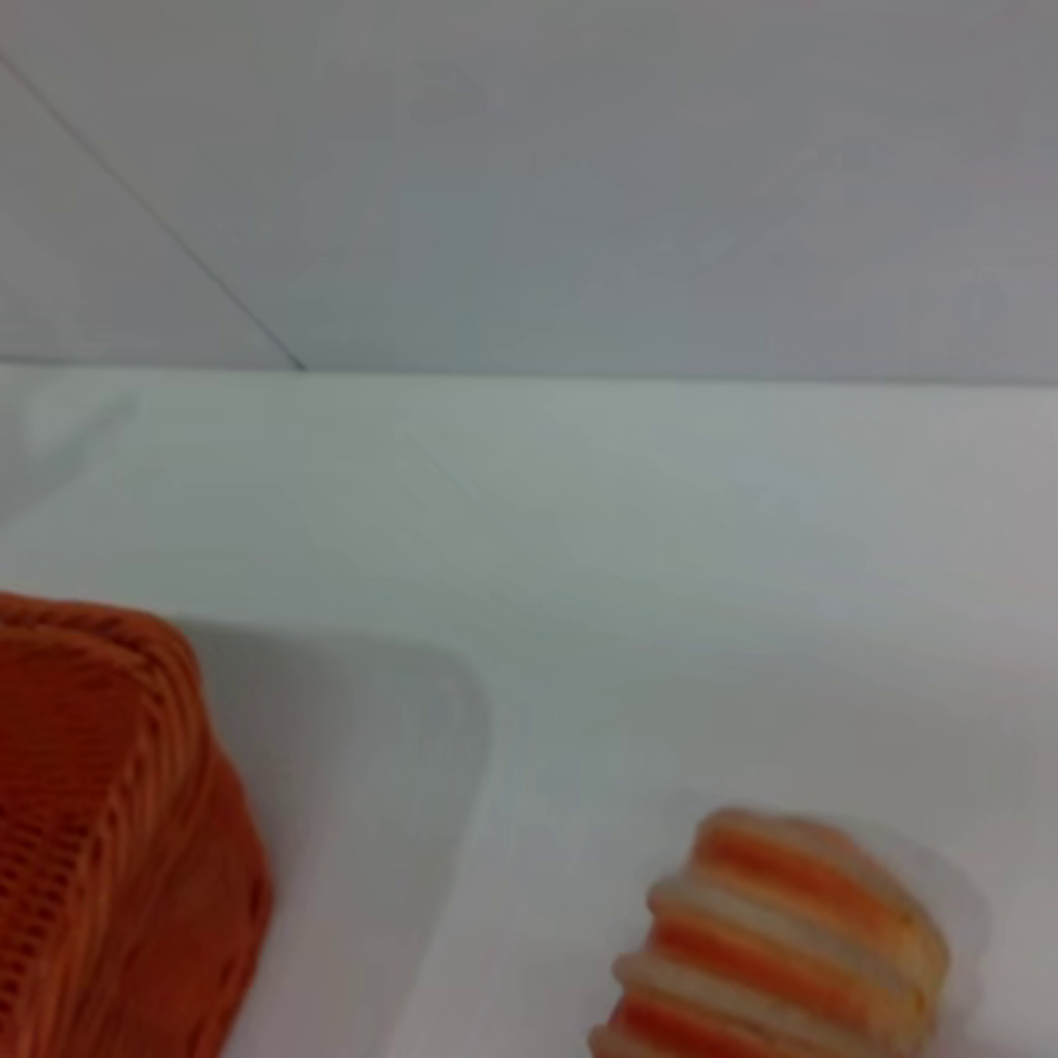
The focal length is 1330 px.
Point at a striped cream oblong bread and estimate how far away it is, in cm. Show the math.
Pixel: (787, 948)
Endpoints: (651, 933), (940, 933)
Size in pixels = 940 − 651 = 289 px
Physical size ≈ 6.2 cm
Depth = focal length × physical size / size in pixels = 1330 × 6.2 / 289 = 28.5 cm
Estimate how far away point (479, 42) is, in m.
0.324
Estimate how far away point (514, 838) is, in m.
0.372
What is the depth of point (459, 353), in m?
0.461
